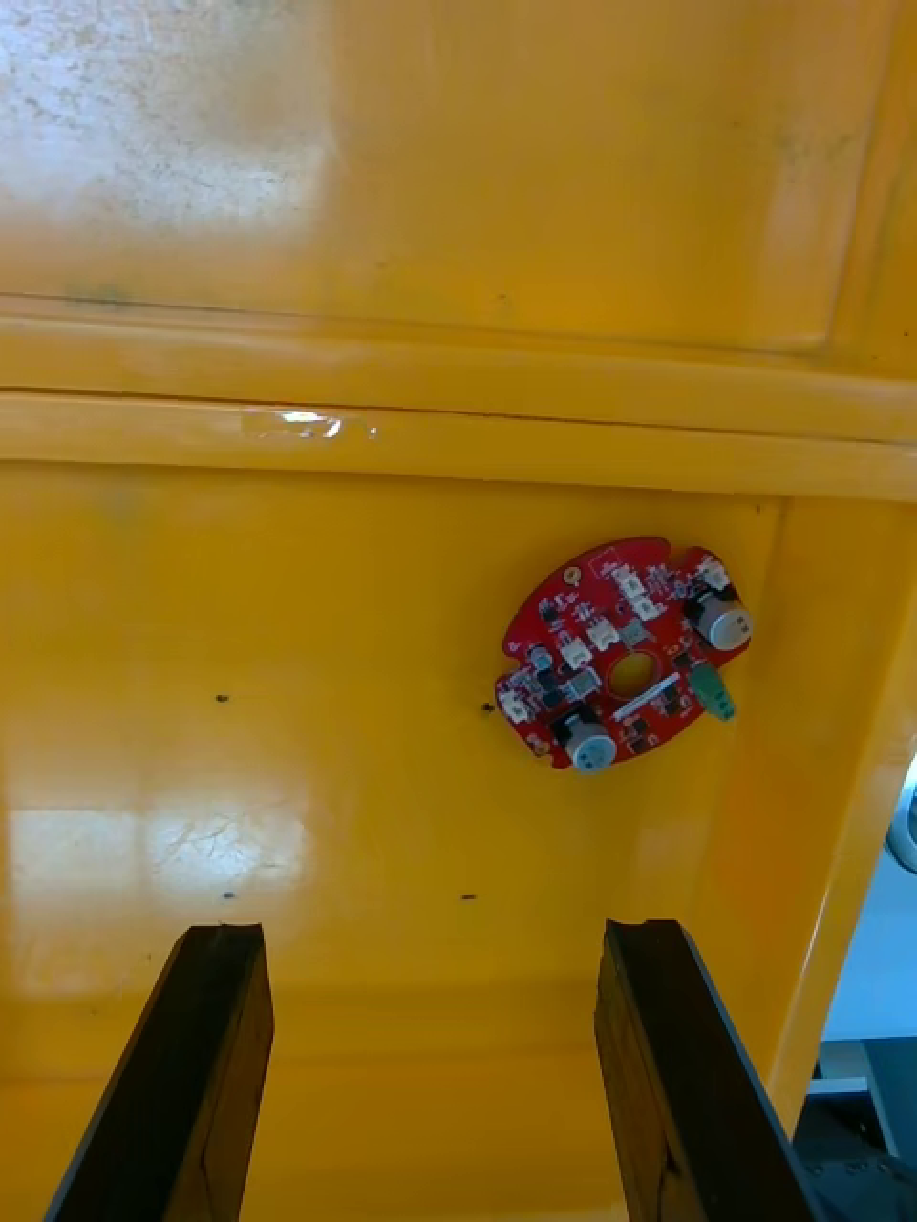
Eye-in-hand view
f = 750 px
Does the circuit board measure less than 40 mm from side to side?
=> no
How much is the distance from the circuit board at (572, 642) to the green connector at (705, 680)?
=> around 54 mm
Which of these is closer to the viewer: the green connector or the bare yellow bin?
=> the bare yellow bin
